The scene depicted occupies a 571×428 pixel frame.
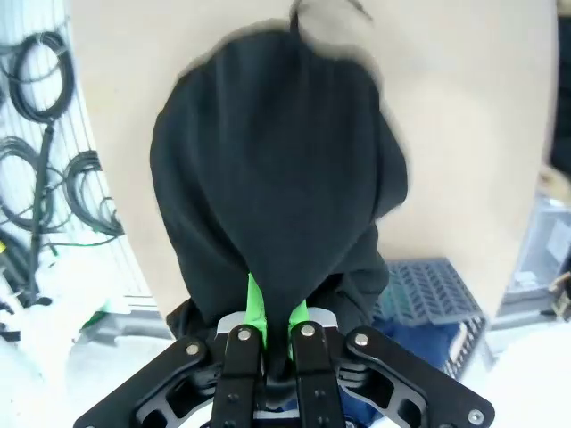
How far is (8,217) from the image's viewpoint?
594 mm

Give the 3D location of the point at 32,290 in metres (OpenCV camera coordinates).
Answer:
(-0.693, 0.188, 0.686)

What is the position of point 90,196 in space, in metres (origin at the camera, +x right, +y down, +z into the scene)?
(-0.383, -0.050, 0.561)

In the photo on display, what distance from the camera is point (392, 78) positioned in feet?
1.013

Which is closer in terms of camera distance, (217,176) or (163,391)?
(163,391)

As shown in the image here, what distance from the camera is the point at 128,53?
30.3cm

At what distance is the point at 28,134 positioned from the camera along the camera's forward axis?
494mm

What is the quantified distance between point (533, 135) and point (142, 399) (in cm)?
46.5

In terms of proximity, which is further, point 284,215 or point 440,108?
point 440,108

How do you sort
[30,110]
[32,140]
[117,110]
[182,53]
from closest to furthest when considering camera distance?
[182,53] → [117,110] → [30,110] → [32,140]

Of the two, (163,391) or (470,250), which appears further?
(470,250)

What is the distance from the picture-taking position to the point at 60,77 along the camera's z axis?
1.434ft

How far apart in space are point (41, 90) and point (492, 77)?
0.716 m

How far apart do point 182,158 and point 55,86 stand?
0.526m

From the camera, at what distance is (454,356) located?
0.409 metres

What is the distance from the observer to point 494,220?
390 mm

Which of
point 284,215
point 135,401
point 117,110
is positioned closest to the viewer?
point 135,401

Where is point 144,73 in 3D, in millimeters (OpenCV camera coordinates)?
(-158, -167, 316)

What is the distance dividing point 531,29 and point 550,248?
5.761ft

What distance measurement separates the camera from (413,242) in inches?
16.34

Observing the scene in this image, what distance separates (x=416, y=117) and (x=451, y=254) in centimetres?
21.1

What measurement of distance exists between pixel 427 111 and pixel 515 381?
784 mm

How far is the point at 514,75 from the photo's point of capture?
28.6cm
